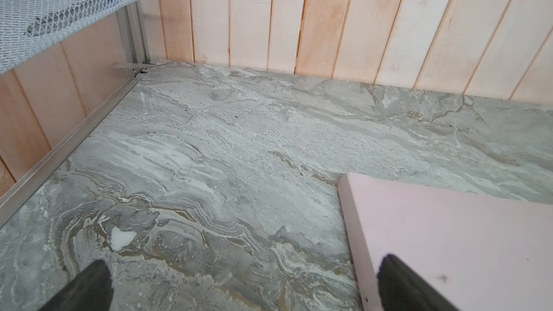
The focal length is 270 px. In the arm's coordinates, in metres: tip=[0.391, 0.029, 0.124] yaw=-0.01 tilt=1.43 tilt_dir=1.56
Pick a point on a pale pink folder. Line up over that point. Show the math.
Pale pink folder: at (536, 268)
Spot straight below the gripper: below the picture
Gap right in the picture ≈ 0.233 m
Gap up in the picture ≈ 0.060 m
Picture right, in the arm's axes = (cos(yaw), sin(yaw)) = (cos(-0.01), sin(-0.01)) = (1.000, -0.010)
Picture up, in the arm's axes = (-sin(yaw), cos(yaw)) = (0.010, 1.000)
Move = gap right × picture right + gap up × picture up = 0.233 × (1.000, -0.010) + 0.060 × (0.010, 1.000) = (0.234, 0.058) m
New position = tip + move = (0.391, 0.029) + (0.234, 0.058) = (0.625, 0.087) m
Distance to move = √(0.234² + 0.058²) = 0.241 m
Already lined up (within 0.02 m)? 0.241 ≥ 0.02, so no
